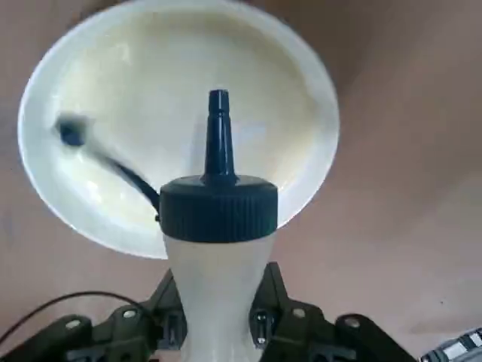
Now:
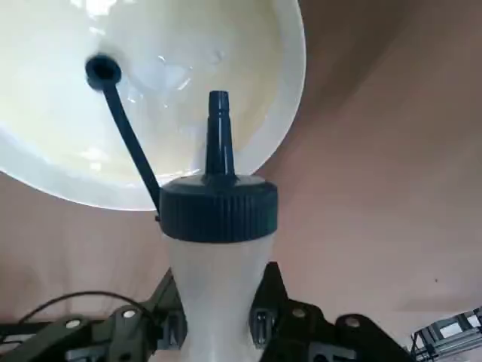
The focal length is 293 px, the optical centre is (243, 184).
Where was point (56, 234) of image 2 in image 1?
[99, 282]
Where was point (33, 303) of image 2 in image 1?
hidden
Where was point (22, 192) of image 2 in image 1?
[78, 246]
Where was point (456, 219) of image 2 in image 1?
[455, 244]
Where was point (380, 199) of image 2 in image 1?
[389, 232]
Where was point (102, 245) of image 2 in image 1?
[140, 289]
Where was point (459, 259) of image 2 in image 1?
[460, 280]
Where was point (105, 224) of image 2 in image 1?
[145, 269]
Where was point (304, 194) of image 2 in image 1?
[324, 232]
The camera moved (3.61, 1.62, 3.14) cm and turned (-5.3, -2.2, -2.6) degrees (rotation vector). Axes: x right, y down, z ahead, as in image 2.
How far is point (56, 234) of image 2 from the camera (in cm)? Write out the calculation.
Match in image 1: (99, 282)
Lens distortion: small
Corrected for the turn = (99, 282) rotated by (5.3, 2.2, 2.6) degrees = (113, 245)
Shift in x = 113 - 56 = 57 px
Pixels from centre = 113 - 243 = -130 px
Depth = (focal length × move right - pixels from centre × move ahead) / shift = (293 × 3.61 - (-130) × 3.14) / 57 = (1057.73 - (-408.2)) / 57 = 1465.93 / 57 = 25.7 cm
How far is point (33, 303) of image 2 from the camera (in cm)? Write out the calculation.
Match in image 1: hidden, so can't triangulate
Estimated depth ≈ 34.0 cm
